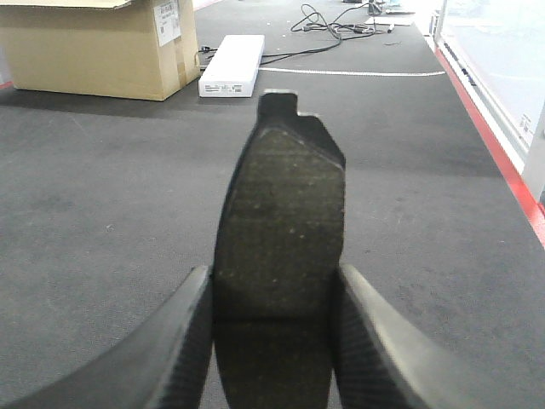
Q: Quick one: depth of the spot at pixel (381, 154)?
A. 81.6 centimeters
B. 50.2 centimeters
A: A
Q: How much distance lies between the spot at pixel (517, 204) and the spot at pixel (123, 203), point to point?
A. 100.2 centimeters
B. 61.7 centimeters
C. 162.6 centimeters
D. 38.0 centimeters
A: B
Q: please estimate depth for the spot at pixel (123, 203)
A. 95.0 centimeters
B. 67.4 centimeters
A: B
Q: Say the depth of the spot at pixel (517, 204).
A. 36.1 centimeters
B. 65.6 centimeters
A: B
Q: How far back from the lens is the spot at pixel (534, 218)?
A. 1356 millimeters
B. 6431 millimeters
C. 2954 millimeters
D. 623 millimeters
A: D
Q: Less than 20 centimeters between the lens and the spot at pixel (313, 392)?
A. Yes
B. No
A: A
